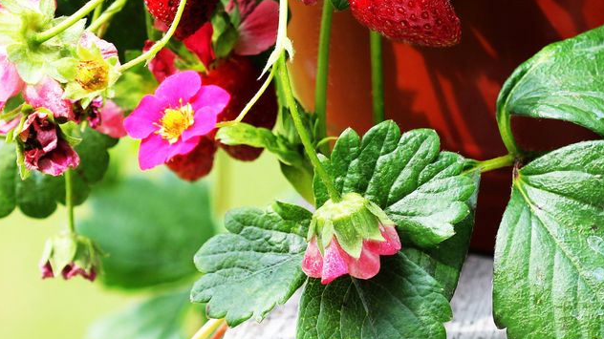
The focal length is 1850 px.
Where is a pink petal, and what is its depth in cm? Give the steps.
Location: (258, 29)
Edges: (244, 54), (274, 1)
Apparent size = sqrt((274 - 244)^2 + (54 - 1)^2) = 61 px
Physical size: about 1.3 cm
Distance = focal length * physical size / apparent size = 1850 * 1.3 / 61 = 39.4 cm
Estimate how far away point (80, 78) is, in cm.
32.8
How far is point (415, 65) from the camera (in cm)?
40.5
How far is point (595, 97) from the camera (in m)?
0.352
